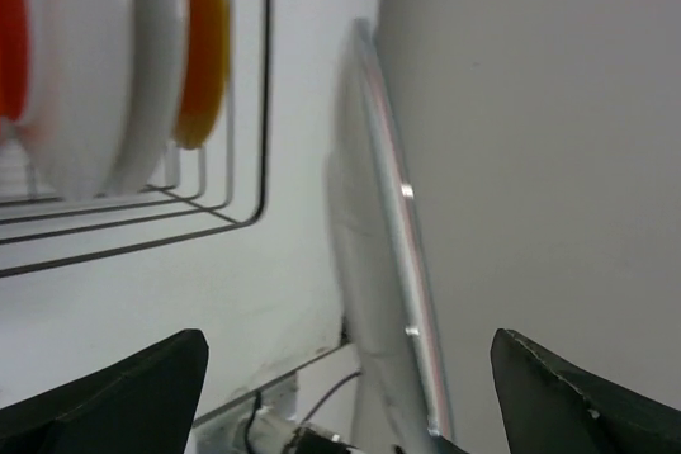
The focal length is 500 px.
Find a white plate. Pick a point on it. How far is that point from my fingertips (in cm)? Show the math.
Where the fingertips would meet: at (345, 339), depth ≈ 14.9 cm
White plate: at (72, 138), depth ≈ 24.2 cm
Forward = object depth − fingertip depth = 24.2 − 14.9 = 9.3 cm
Right of the fingertips ≈ -13.8 cm
Down from the fingertips ≈ -8.8 cm
Straight-line distance = √(forward² + right² + down²) = √(9.3² + (-13.8)² + (-8.8)²) = 18.8 cm
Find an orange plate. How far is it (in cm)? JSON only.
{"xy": [207, 55], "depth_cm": 32.8}
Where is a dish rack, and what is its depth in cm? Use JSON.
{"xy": [15, 230], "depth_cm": 36.9}
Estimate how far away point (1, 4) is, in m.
0.22
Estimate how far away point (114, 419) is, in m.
0.10
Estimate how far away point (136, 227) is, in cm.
46.1
